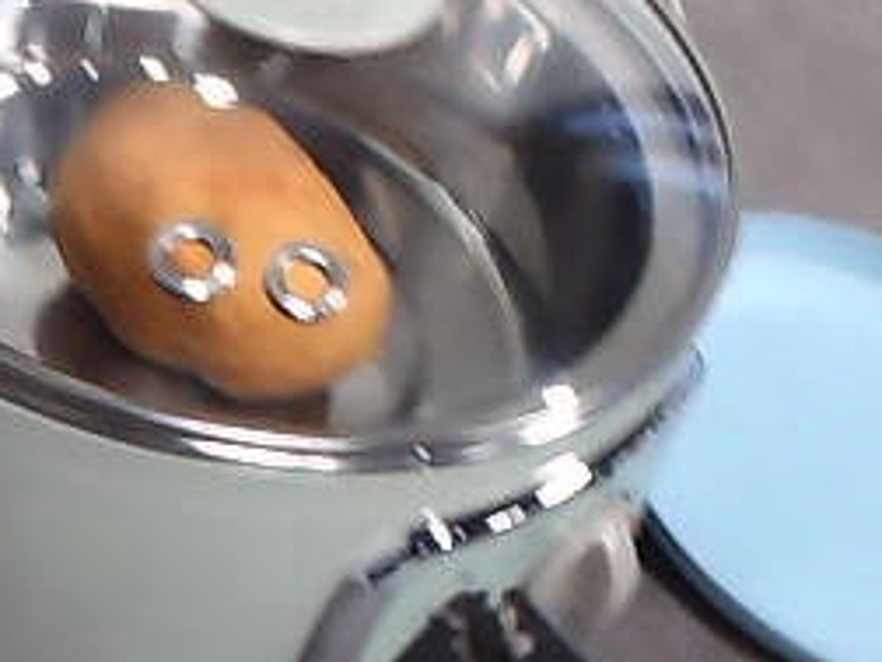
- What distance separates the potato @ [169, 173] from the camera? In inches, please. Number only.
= 15.1
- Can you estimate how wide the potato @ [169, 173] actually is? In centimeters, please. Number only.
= 6.5
